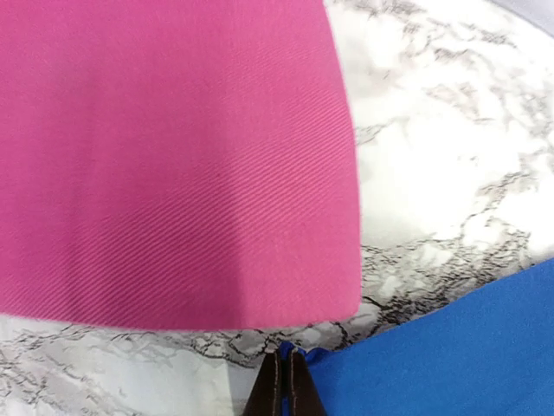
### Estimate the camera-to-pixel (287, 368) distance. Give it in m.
0.082 metres

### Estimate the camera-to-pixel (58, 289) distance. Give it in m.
0.067 metres

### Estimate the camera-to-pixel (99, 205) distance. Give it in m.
0.076 metres

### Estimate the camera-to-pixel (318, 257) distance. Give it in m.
0.087 metres

